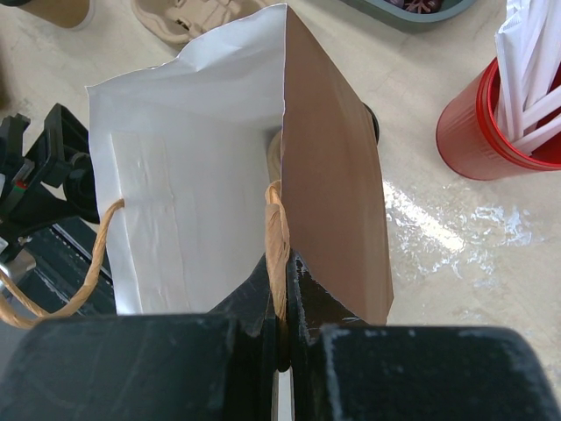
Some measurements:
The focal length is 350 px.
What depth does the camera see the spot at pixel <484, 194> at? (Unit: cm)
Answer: 39.3 centimeters
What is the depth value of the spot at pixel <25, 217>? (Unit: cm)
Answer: 30.1 centimeters
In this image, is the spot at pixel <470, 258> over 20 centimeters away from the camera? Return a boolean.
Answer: true
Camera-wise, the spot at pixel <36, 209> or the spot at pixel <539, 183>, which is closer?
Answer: the spot at pixel <36, 209>
